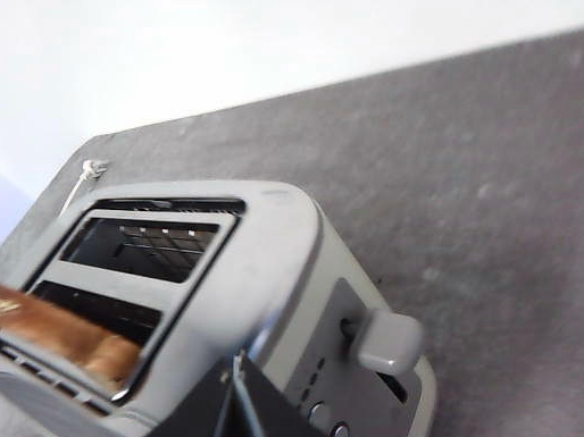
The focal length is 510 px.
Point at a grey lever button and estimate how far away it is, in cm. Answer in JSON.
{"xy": [386, 338], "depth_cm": 21.6}
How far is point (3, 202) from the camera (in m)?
1.363
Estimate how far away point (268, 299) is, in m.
0.205
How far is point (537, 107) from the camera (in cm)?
42.7
